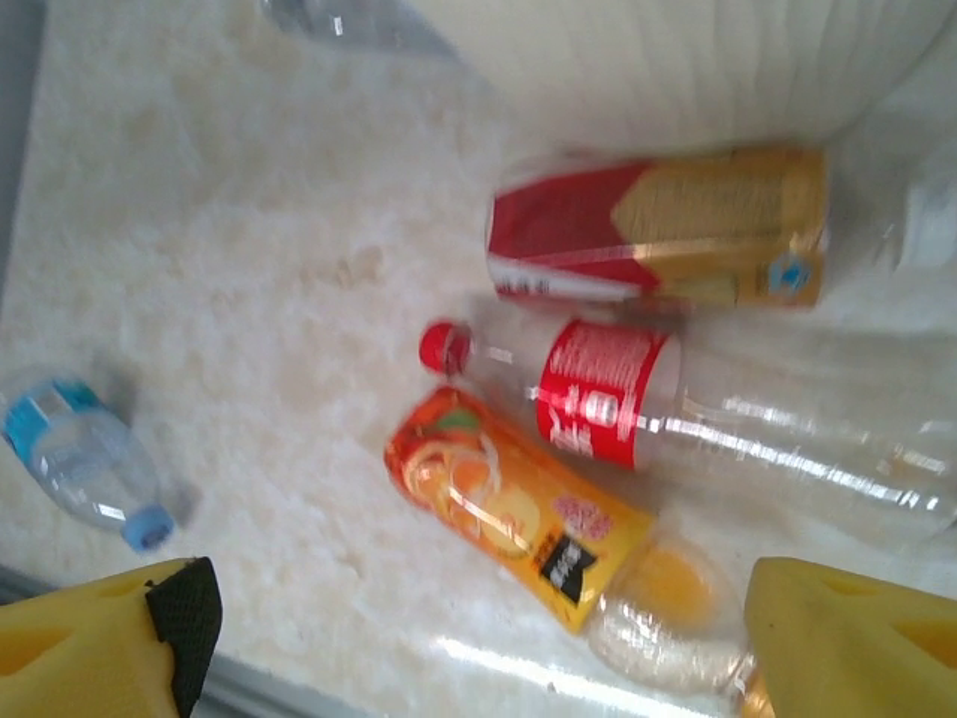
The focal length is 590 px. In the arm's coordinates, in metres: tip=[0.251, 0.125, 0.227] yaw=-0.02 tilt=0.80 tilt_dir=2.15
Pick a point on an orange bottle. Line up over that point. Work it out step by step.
Orange bottle: pixel (524, 501)
Where the gripper would land: (705, 511)
Offset right in the image ~ -0.065 m
Offset up in the image ~ 0.007 m
Image right, in the arm's axes = (cos(yaw), sin(yaw)) = (cos(-0.02), sin(-0.02)) = (1.000, -0.020)
Image up, in the arm's axes = (-sin(yaw), cos(yaw)) = (0.020, 1.000)
Move = offset right * image right + offset up * image up = -0.065 * (1.000, -0.020) + 0.007 * (0.020, 1.000) = (-0.065, 0.008) m
Target = tip + move = (0.251, 0.125) + (-0.065, 0.008) = (0.186, 0.133) m
Distance to move = sqrt((-0.065)**2 + 0.008**2) = 0.065 m
Lined up to begin with (within 0.02 m)? 0.065 >= 0.02, so no
